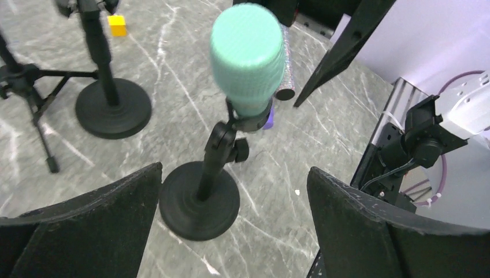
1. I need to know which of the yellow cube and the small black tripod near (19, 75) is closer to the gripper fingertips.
the small black tripod
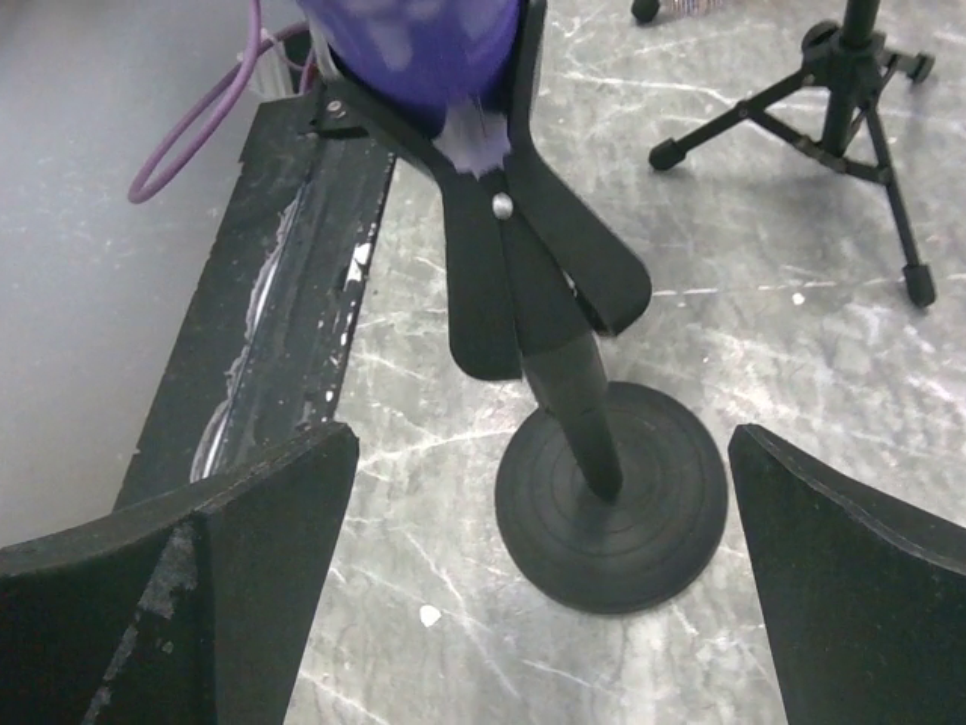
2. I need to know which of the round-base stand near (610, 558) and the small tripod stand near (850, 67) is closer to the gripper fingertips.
the round-base stand
